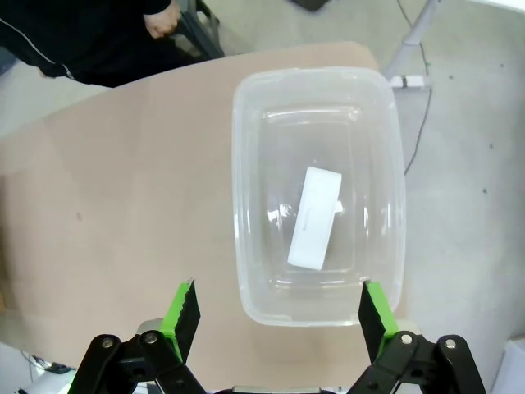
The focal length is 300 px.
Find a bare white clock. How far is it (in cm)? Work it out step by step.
Position in the image: (316, 217)
Endpoints: (304, 268), (325, 170)
Apparent span = sqrt((325 - 304)**2 + (268 - 170)**2) = 100 px
Physical span ~ 13.3 cm
Depth = focal length * physical span / apparent span = 300 * 13.3 / 100 = 39.9 cm
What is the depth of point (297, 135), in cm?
45.7
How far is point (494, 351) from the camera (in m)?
1.20
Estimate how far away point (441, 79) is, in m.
1.24
